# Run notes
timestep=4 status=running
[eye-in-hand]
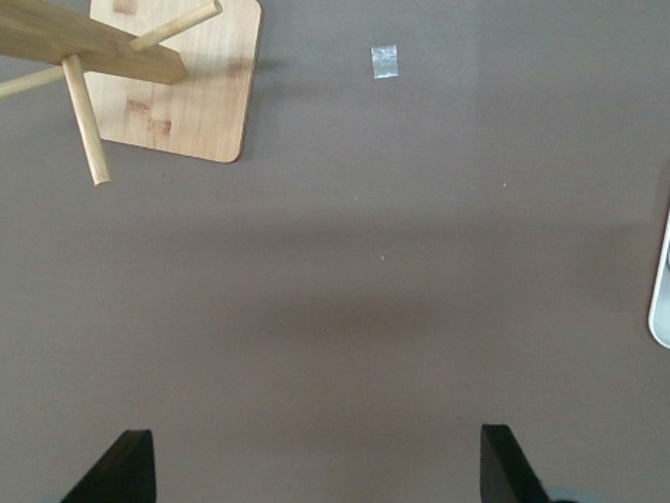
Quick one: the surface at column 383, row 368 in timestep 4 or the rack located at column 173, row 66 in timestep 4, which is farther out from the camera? The surface at column 383, row 368 in timestep 4, it's more distant.
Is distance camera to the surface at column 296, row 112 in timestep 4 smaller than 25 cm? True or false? False.
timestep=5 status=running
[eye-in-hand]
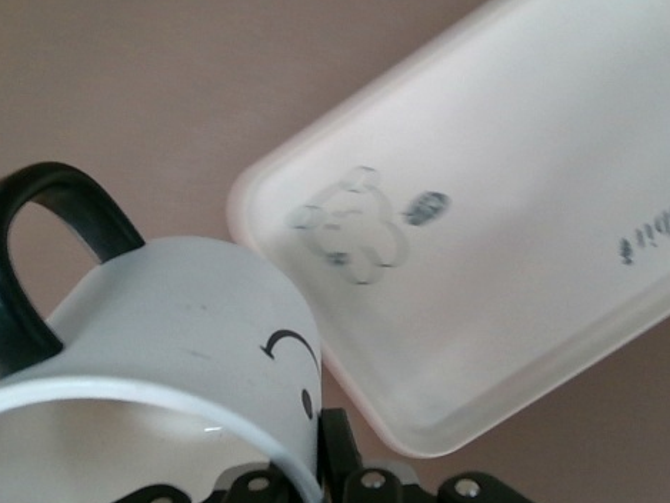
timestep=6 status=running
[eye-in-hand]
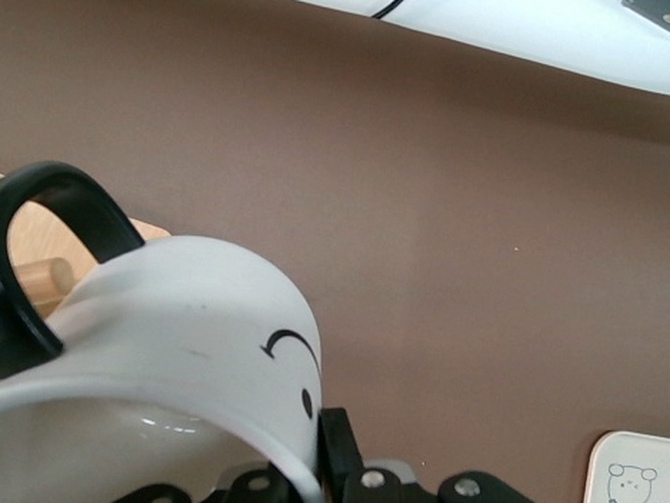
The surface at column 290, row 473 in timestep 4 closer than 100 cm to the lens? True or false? True.
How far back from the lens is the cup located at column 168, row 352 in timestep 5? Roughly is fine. I'd say 11 cm.
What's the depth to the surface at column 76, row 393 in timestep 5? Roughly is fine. Maybe 11 cm.
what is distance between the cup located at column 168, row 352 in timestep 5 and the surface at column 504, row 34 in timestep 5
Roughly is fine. Roughly 29 cm in a straight line.
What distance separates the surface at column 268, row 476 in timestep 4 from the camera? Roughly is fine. I'd estimate 65 cm.
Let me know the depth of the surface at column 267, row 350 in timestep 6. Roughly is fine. 13 cm or so.
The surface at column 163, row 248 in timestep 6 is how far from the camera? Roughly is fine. Maybe 15 cm.
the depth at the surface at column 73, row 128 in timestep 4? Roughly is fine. Its depth is about 56 cm.
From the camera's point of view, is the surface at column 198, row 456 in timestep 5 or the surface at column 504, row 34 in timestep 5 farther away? The more distant is the surface at column 504, row 34 in timestep 5.
